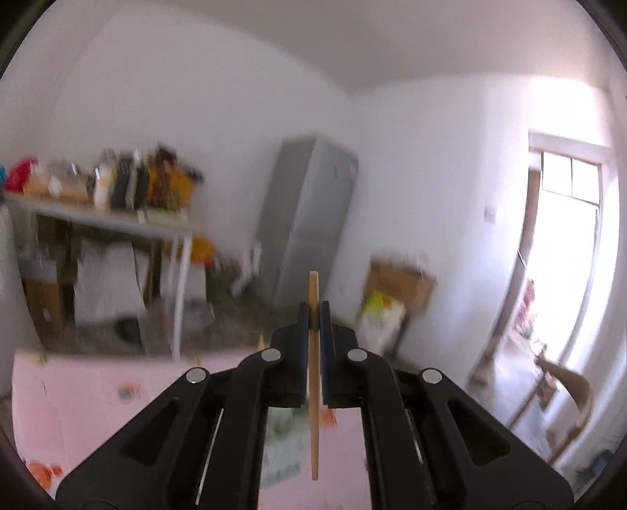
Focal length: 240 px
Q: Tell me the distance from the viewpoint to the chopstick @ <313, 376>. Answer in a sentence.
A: The depth at the chopstick @ <313, 376> is 0.12 metres.
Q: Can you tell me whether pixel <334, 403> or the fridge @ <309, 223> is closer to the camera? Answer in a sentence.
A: Of the two, pixel <334, 403> and the fridge @ <309, 223>, the one nearest the camera is pixel <334, 403>.
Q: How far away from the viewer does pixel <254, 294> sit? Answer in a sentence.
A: The distance from the camera to pixel <254, 294> is 2.36 metres.
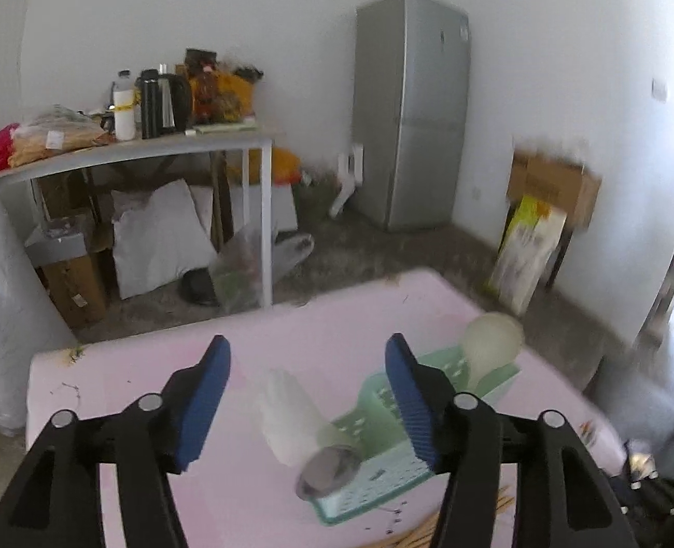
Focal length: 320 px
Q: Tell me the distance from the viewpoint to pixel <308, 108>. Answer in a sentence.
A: The depth at pixel <308, 108> is 2.02 metres.
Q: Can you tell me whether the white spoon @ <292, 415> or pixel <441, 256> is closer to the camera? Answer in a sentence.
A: Of the two, the white spoon @ <292, 415> and pixel <441, 256>, the one nearest the camera is the white spoon @ <292, 415>.
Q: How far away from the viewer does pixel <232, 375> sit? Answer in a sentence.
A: The distance from the camera to pixel <232, 375> is 0.39 metres.
